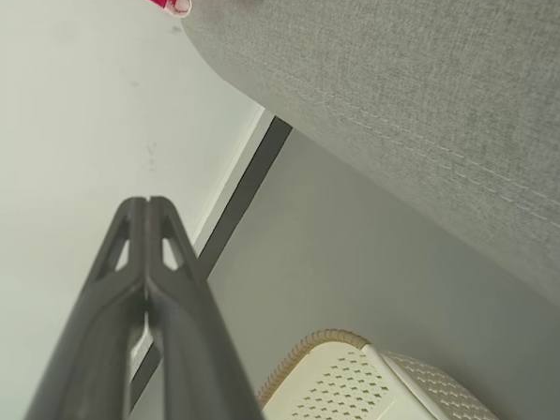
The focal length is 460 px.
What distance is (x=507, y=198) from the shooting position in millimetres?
196

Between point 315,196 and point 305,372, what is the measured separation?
0.916ft

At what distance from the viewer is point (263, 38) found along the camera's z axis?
303 mm

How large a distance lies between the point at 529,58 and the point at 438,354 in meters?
0.425

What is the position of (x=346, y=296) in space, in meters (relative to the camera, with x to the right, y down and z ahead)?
(0.083, 0.113, 0.636)

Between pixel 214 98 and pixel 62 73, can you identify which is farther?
pixel 214 98

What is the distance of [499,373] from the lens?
486mm

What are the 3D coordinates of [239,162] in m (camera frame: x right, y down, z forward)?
(-0.066, -0.077, 0.750)

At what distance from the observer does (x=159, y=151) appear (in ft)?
2.242

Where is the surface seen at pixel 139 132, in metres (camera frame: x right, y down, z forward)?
(-0.207, -0.116, 0.652)

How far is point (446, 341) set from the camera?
1.740ft

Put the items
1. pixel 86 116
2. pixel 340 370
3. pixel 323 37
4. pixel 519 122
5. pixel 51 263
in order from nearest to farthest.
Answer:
1. pixel 519 122
2. pixel 323 37
3. pixel 340 370
4. pixel 86 116
5. pixel 51 263

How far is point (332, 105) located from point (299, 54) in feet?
0.123

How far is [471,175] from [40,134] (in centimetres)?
56.5

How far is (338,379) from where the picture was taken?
0.511 m

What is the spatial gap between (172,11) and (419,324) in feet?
1.393

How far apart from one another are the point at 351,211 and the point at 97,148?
370 millimetres

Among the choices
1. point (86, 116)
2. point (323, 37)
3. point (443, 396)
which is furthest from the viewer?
point (86, 116)

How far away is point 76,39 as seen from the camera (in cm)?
54.7

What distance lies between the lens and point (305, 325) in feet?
2.209

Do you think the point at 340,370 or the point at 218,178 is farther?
the point at 218,178

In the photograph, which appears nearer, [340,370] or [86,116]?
[340,370]

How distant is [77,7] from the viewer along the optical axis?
0.529 m
